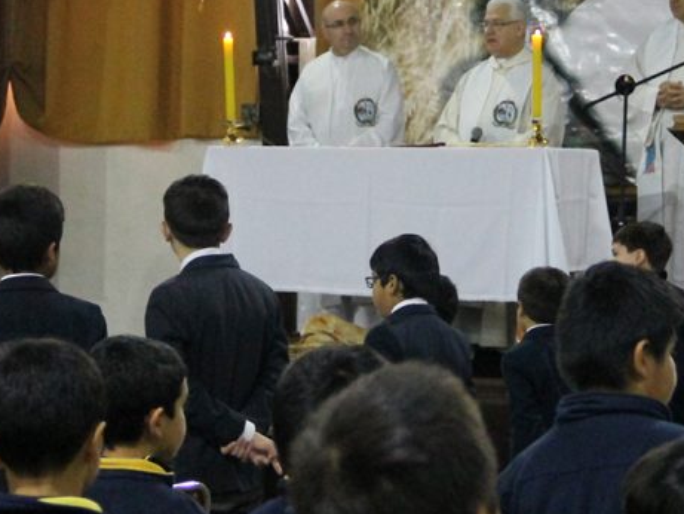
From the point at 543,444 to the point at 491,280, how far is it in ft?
13.7

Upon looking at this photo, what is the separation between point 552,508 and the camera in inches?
113

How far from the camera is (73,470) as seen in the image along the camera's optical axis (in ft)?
8.73

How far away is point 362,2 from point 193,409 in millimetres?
5162

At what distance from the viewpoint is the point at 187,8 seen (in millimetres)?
9176

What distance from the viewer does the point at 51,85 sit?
30.4 feet

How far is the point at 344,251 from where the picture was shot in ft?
24.1

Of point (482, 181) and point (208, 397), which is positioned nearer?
point (208, 397)

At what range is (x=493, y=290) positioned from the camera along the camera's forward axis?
280 inches

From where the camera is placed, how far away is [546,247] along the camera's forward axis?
6982 mm

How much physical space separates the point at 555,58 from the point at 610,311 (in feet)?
20.5

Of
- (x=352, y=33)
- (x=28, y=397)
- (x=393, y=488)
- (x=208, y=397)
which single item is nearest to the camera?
(x=393, y=488)

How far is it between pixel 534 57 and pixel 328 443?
17.7ft

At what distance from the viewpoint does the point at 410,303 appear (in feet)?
16.5

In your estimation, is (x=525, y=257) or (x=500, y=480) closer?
(x=500, y=480)

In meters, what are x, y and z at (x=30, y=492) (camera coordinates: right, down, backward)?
(-0.44, 0.33, -2.66)

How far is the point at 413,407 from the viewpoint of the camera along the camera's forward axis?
1.66m

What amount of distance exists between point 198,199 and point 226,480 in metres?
0.71

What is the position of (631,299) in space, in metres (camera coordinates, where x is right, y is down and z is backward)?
(0.47, 0.07, -3.01)

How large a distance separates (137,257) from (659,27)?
9.42ft

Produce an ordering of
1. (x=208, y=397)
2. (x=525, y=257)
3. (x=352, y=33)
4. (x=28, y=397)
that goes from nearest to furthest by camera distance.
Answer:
(x=28, y=397)
(x=208, y=397)
(x=525, y=257)
(x=352, y=33)

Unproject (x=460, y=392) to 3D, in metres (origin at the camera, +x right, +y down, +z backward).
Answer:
(0.11, 0.12, -1.72)
